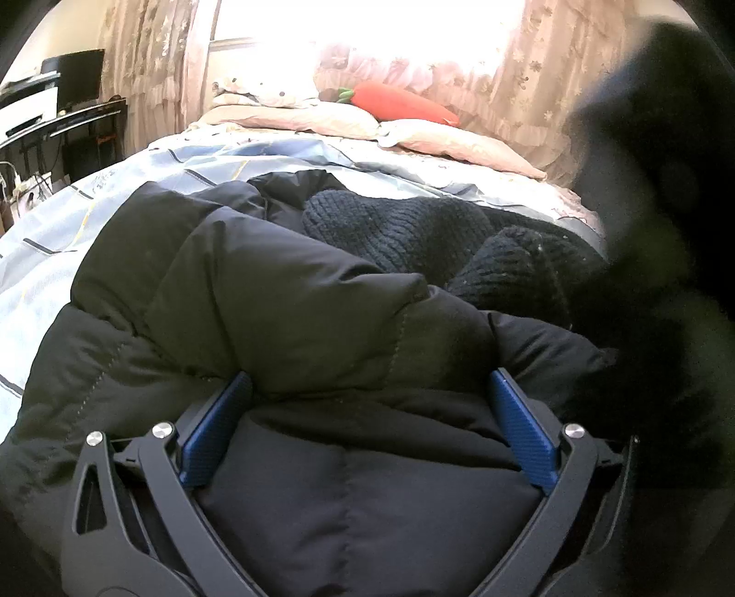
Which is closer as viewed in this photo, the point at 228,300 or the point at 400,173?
the point at 228,300

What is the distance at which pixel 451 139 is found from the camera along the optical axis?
826 mm

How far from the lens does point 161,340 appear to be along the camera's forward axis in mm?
100

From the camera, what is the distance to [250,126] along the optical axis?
78.6 cm

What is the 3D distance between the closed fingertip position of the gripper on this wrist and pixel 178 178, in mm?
336

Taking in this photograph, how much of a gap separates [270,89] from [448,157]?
0.656 meters

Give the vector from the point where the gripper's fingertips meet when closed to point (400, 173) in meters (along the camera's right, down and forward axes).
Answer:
(0.061, -0.251, 0.352)

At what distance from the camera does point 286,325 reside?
97 mm

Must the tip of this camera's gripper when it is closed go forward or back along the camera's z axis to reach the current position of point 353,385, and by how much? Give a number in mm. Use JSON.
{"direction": "back", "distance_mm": 33}

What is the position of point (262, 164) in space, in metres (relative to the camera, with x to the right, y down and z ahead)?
(-0.158, -0.193, 0.375)

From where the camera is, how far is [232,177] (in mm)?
336

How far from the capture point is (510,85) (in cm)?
98.0

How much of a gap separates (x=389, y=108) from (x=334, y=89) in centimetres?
26.9

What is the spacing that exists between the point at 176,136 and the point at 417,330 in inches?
38.89

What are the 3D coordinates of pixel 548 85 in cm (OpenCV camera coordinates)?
(94.2, -107.4, 93.7)

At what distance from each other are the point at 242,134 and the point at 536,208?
0.851 meters

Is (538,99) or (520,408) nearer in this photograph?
(520,408)

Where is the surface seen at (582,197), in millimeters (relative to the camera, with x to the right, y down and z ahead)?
(1020, -450, 998)

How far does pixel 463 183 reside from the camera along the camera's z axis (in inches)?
20.89

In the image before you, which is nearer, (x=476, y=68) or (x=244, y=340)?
(x=244, y=340)

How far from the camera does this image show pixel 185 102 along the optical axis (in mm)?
919

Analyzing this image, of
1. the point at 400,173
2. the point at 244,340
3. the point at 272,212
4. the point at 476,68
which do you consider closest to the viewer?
the point at 244,340

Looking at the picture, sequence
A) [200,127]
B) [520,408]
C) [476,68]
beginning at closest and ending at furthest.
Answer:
1. [520,408]
2. [200,127]
3. [476,68]

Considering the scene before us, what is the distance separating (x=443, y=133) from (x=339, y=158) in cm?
54.4

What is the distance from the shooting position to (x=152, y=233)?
0.111 m

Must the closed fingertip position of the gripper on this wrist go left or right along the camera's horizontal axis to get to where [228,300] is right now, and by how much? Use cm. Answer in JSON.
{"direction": "left", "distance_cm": 5.3}
